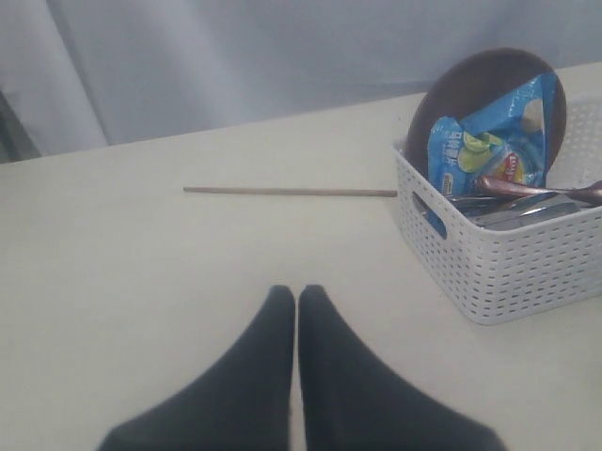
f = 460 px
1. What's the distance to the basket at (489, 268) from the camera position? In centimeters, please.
About 29.6 cm
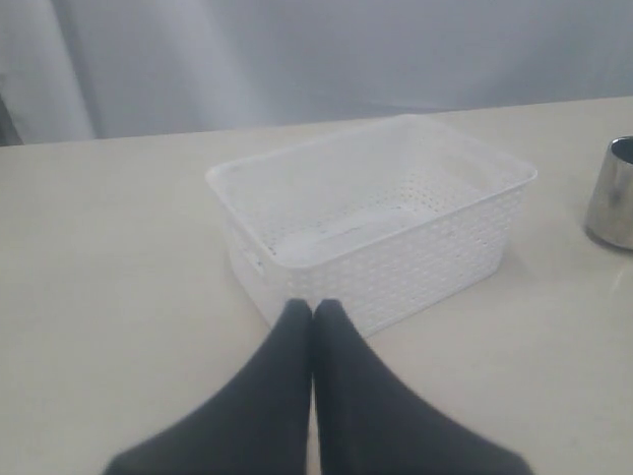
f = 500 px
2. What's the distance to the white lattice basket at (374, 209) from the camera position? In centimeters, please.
About 52.0 cm
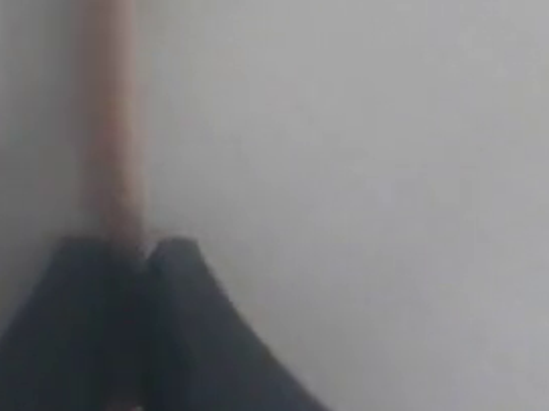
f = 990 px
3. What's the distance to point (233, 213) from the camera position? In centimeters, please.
About 13.3 cm
